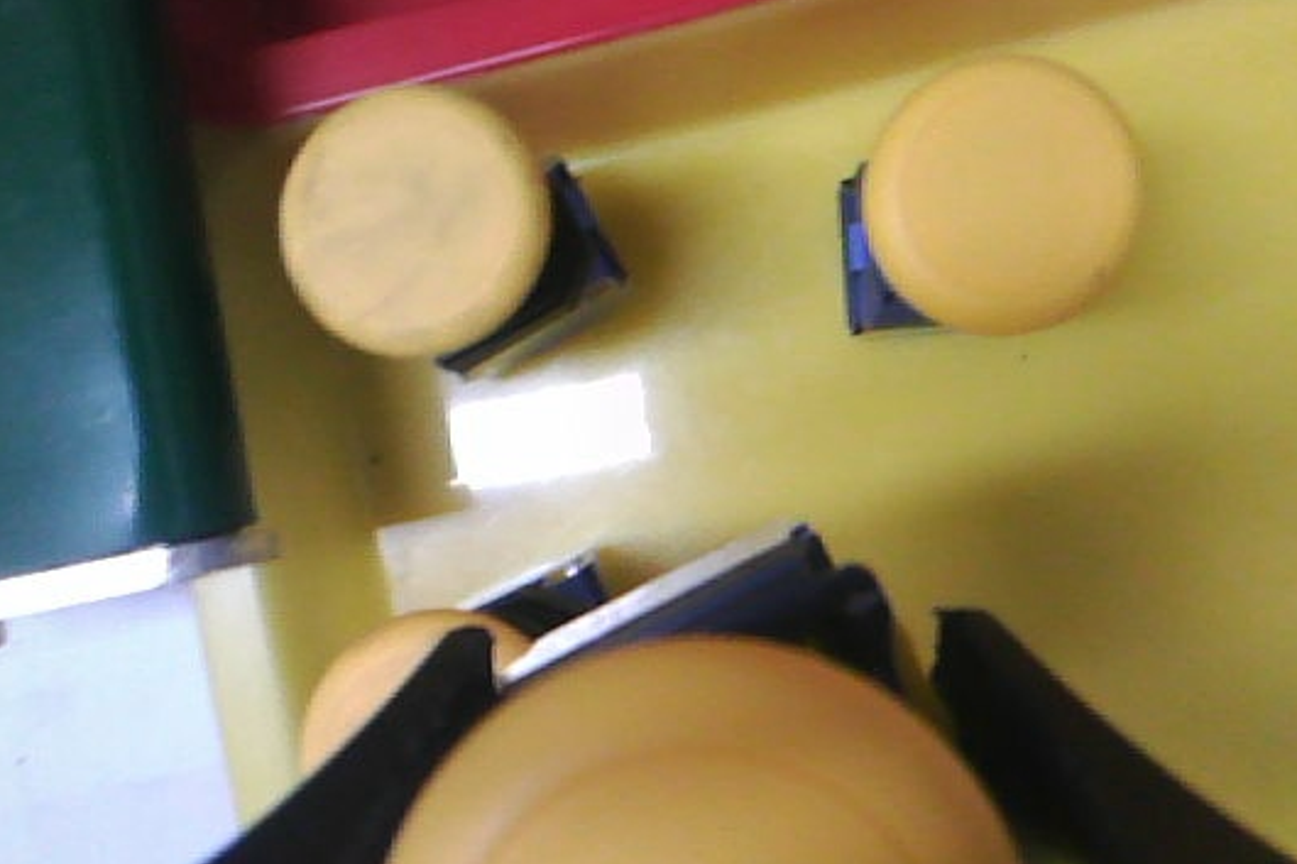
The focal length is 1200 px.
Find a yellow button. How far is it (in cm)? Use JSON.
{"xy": [1002, 182], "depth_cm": 16.9}
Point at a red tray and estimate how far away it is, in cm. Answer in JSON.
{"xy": [307, 11], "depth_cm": 24.8}
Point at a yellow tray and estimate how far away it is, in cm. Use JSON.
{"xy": [1219, 485], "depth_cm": 23.8}
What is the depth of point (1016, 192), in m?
0.169
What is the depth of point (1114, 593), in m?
0.239
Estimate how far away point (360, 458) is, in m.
0.247
